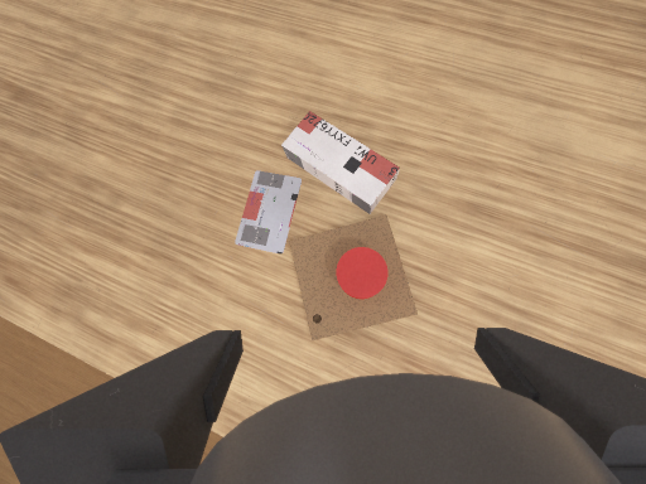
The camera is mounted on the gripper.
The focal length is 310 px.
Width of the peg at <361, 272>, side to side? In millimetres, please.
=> 45
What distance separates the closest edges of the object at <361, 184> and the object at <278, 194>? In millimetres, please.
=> 10
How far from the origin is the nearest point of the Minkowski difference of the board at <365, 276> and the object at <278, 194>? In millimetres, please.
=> 5
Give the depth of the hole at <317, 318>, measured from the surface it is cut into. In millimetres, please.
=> 7
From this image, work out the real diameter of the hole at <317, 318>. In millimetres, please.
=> 9
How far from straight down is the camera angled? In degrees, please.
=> 13
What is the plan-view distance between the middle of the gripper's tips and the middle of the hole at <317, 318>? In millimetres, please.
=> 36
